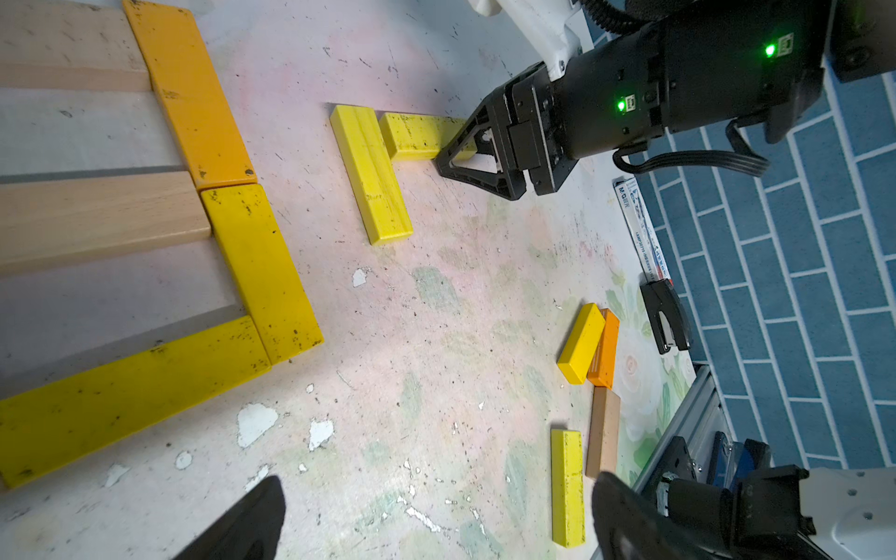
Relative to the claw's center line in the wrist camera, how far up or down is the orange plank near (188, 93)? Report lengths in cm. Digits only. Count up as positive.
10.4

Need depth of the corner plank near (131, 392) from the camera. Report lengths in cm. Digits only.
13.1

The yellow plank near (261, 271) closer than 8 centimetres to the fingertips? True or false?
false

